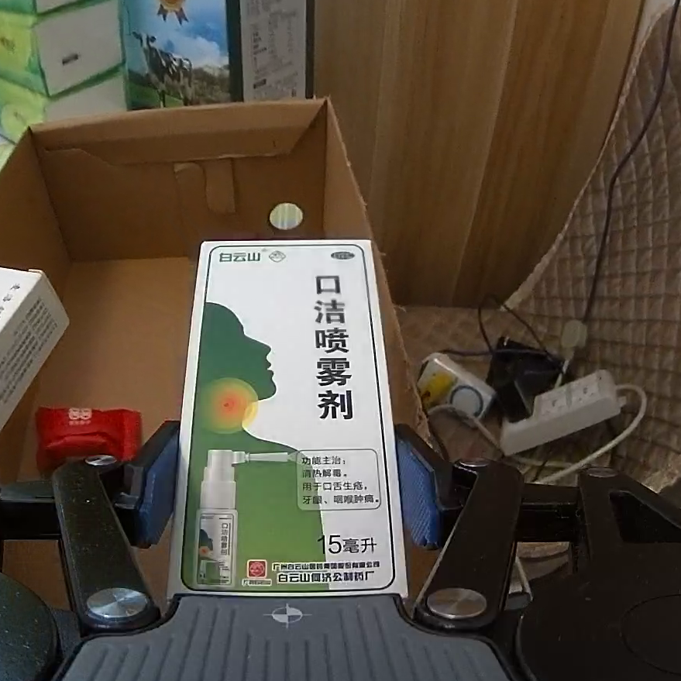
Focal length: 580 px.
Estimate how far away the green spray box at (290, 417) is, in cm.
13.5
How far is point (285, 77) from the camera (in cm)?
56.1
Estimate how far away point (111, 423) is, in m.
0.329
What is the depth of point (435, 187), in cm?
82.3
